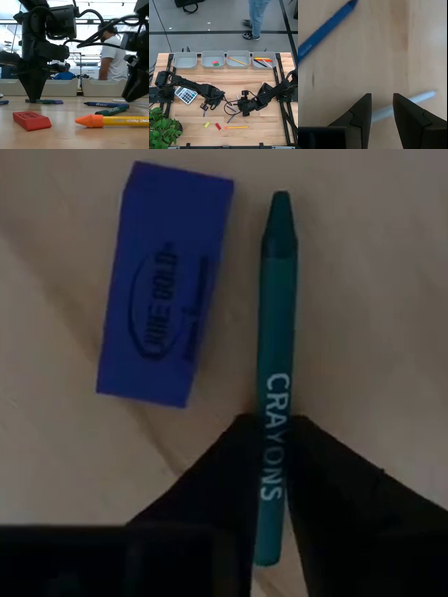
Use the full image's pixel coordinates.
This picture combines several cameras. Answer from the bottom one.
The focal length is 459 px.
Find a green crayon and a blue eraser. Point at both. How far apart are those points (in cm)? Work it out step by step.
Green crayon: pixel (276, 316), depth: about 9.6 cm
Blue eraser: pixel (164, 283), depth: about 9.6 cm
Offset in the image plane: about 2.4 cm
Depth offset = 9.6 - 9.6 = 0.0 cm
Straight-line distance = sqrt(offset in the image plane^2 + depth offset^2) = sqrt(2.4^2 + 0.0^2) = 2.4 cm
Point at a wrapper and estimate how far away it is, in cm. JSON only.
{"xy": [271, 436], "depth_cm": 10.3}
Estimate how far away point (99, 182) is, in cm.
9.7
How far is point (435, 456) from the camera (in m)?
0.114
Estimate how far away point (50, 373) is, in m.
0.108
